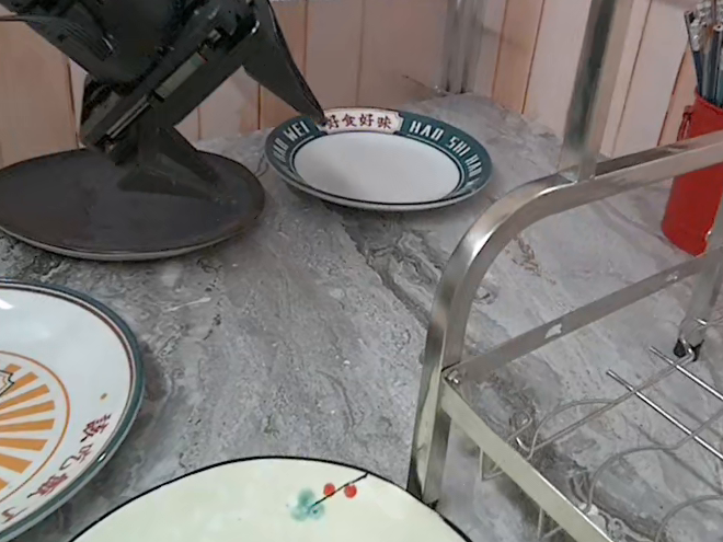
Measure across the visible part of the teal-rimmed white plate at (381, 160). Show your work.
Physical span ≈ 20.0 cm
Edges: (266, 154), (491, 165)
Span in pixels = √((491 − 266)² + (165 − 154)²) = 225 px
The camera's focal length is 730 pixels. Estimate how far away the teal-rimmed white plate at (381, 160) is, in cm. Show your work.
Distance = focal length × physical span ÷ span in pixels = 730 × 20.0 ÷ 225 = 64.9 cm
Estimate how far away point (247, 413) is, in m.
0.397
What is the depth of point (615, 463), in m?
0.398
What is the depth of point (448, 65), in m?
0.938
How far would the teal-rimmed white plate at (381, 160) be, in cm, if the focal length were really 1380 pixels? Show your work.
Distance = focal length × physical span ÷ span in pixels = 1380 × 20.0 ÷ 225 = 122.7 cm
